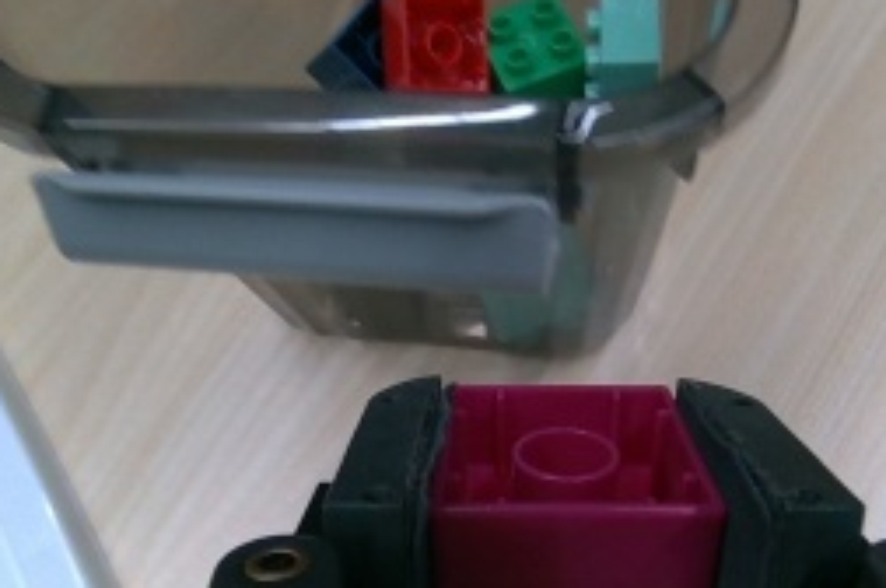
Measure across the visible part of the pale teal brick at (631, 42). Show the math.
Physical size: about 2.1 cm
Edge pixels: (593, 42), (660, 42)
Size in the image = 660 - 593 = 67 px
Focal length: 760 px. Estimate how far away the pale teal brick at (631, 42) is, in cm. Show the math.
Distance = focal length * physical size / size in the image = 760 * 2.1 / 67 = 23.8 cm
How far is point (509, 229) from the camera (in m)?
0.121
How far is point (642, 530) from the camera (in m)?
0.078
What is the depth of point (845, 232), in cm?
25.4
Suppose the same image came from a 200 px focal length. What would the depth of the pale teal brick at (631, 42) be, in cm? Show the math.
Distance = focal length * physical size / size in the image = 200 * 2.1 / 67 = 6.3 cm
